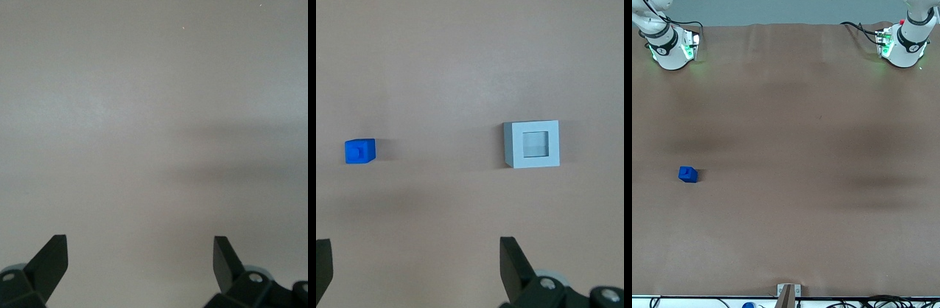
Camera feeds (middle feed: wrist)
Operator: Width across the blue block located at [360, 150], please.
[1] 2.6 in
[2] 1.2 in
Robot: [1] 2.6 in
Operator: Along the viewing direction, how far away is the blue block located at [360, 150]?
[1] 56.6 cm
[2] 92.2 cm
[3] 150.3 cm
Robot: [1] 56.6 cm
